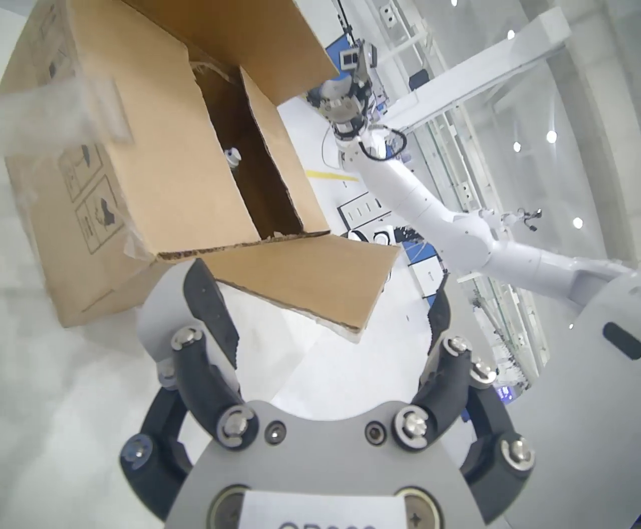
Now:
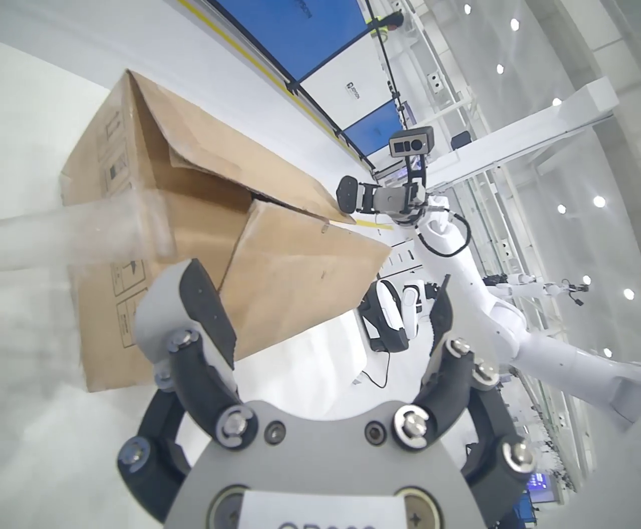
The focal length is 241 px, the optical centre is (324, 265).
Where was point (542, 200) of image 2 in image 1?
[498, 139]
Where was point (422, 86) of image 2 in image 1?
[375, 21]
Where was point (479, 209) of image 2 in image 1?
[440, 153]
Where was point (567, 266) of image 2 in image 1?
[522, 202]
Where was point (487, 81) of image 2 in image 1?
[441, 15]
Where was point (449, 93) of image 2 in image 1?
[404, 28]
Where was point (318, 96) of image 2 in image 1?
hidden
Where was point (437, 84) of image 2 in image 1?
[391, 18]
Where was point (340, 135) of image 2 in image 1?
hidden
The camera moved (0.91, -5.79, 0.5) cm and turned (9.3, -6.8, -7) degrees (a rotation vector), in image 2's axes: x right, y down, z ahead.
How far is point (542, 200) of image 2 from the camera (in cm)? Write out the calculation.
Match in image 1: (498, 139)
Lens distortion: too large to triangulate
Depth ~ 477.0 cm
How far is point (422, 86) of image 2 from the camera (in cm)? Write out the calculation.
Match in image 1: (375, 21)
Lens distortion: too large to triangulate
Depth ~ 488.6 cm
